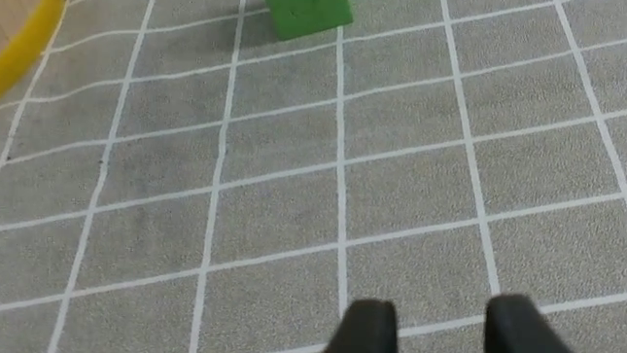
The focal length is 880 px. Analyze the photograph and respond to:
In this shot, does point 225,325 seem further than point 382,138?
No

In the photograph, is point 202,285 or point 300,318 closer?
point 300,318

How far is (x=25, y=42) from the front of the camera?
0.443 m

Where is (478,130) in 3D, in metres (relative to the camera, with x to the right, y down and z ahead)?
(0.063, -0.017, 0.332)

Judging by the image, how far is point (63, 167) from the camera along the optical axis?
380mm

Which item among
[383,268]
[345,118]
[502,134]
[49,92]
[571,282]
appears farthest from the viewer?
[49,92]

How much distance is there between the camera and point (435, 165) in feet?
1.065

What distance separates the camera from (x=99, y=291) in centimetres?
32.3

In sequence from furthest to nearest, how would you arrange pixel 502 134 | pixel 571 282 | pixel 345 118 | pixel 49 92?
pixel 49 92
pixel 345 118
pixel 502 134
pixel 571 282

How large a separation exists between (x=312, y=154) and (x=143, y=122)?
0.086 meters

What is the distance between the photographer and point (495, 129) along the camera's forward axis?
33.0cm

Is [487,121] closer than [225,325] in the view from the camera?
No

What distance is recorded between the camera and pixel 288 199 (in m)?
0.332

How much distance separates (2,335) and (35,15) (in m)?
0.191

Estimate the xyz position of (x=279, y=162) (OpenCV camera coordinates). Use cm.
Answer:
(-1.3, -0.5, 34.8)

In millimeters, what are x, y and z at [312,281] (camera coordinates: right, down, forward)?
(0, 35, 300)

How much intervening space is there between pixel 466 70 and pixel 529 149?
56mm

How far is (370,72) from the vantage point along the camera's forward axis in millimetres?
375

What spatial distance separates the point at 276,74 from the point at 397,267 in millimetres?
131

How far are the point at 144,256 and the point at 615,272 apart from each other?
166 mm

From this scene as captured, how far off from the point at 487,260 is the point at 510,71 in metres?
0.100

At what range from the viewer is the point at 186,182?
35.4cm

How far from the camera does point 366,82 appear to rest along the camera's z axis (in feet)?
1.217
